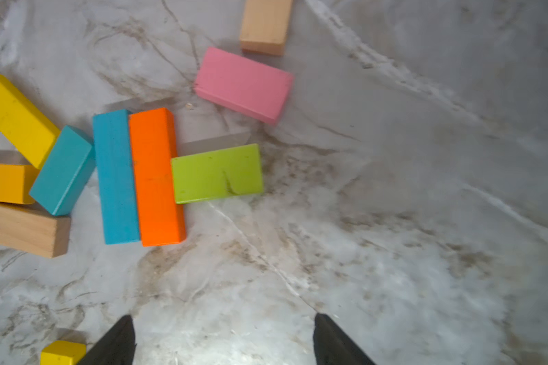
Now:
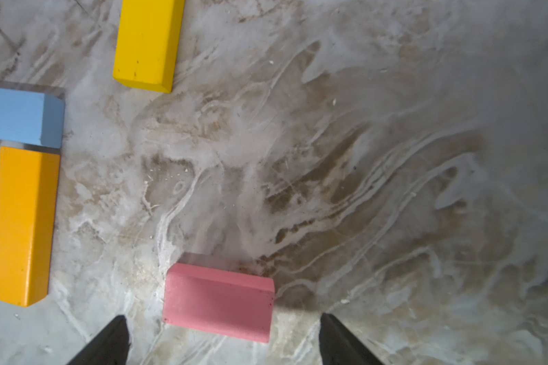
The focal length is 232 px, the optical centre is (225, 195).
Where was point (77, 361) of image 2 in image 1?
on the gripper
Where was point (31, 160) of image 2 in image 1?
out of view
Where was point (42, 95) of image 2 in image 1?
out of view
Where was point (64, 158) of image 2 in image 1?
out of view
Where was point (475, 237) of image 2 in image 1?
out of view
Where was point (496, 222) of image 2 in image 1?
out of view
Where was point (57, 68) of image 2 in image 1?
out of view
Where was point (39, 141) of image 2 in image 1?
out of view
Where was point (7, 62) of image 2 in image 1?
out of view
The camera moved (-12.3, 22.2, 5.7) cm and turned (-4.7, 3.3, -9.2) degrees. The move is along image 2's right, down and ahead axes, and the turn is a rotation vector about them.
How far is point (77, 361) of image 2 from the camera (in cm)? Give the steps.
Match in image 1: it moves with the camera, so can't triangulate
Depth: about 7.0 cm
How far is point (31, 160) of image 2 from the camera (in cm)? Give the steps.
Match in image 1: out of view, so can't triangulate
Depth: about 13.7 cm
